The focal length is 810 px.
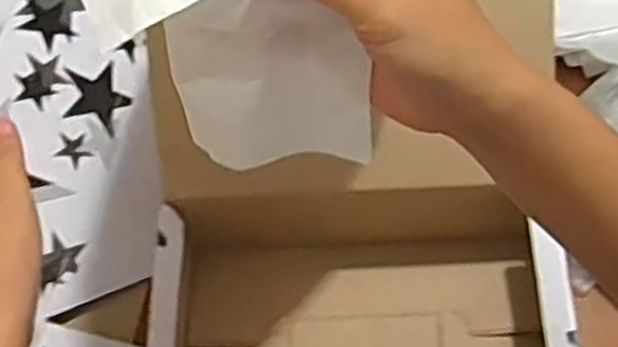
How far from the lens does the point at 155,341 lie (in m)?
0.550

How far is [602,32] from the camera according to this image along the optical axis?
0.695 meters

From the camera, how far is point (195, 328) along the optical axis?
2.083ft

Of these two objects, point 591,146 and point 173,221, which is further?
point 173,221

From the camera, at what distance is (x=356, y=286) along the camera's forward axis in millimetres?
646

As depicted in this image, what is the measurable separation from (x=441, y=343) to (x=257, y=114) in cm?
33.0

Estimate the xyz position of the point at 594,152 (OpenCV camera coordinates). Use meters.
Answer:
(0.113, -0.008, 0.315)

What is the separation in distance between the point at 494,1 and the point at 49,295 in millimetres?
389

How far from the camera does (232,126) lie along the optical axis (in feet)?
1.160

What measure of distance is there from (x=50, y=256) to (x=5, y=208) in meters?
0.240

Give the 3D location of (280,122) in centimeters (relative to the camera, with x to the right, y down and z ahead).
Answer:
(-1.1, -2.2, 34.9)

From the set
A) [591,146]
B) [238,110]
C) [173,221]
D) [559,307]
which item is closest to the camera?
[591,146]

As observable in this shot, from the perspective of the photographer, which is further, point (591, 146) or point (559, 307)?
point (559, 307)

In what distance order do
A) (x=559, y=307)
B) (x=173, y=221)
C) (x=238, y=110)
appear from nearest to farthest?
(x=238, y=110) < (x=559, y=307) < (x=173, y=221)

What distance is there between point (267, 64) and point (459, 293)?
35.6 centimetres

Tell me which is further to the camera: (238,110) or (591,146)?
(238,110)

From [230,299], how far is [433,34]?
15.65 inches

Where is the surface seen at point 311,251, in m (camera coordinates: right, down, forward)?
(0.003, 0.064, 0.667)

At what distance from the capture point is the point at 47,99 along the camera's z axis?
655 millimetres

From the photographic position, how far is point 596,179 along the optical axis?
31.7 centimetres

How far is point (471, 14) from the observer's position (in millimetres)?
304

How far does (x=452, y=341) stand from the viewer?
0.614m

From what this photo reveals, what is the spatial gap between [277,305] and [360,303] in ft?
0.215
